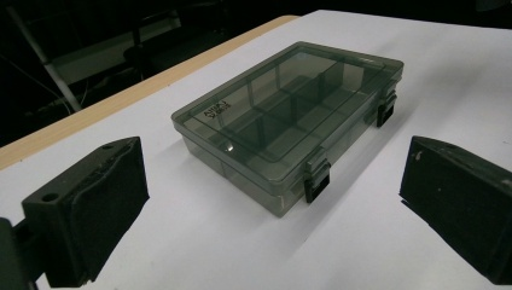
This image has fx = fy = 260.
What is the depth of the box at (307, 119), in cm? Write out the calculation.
True size ≈ 20.5 cm
Endpoints: (218, 171), (402, 65)
Apparent size = √((402 - 218)² + (171 - 65)²) = 212 px
Depth = focal length · true size / apparent size = 260 · 20.5 / 212 = 25.1 cm
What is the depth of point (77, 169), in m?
0.069
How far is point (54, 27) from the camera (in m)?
1.367
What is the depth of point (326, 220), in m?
0.196
